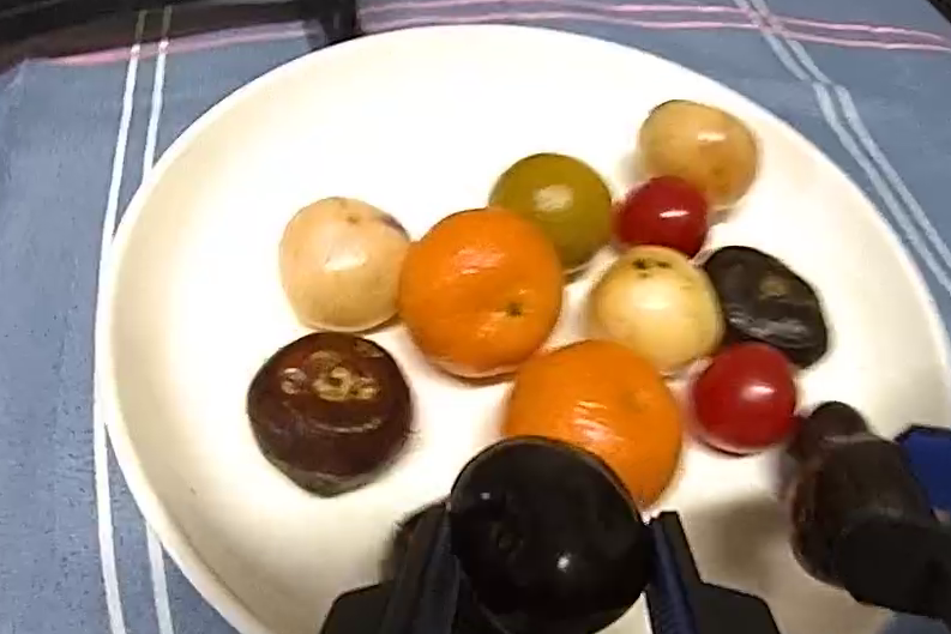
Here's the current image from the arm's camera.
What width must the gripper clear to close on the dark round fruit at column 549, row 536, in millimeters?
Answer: 29 millimetres
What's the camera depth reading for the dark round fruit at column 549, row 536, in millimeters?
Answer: 107 millimetres
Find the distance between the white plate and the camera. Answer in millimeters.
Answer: 257 millimetres
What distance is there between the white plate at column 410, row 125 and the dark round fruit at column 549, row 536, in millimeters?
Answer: 191 millimetres
